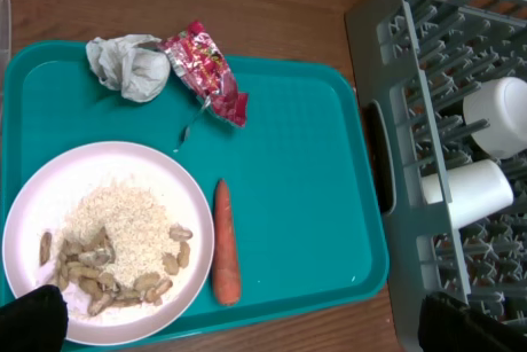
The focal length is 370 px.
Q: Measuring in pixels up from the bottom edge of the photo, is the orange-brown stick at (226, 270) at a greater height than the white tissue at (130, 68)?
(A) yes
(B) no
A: (B)
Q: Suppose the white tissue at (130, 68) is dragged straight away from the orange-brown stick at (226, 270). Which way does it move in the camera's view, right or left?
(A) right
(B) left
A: (B)
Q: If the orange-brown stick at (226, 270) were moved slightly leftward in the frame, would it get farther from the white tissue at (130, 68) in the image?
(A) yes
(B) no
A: (B)
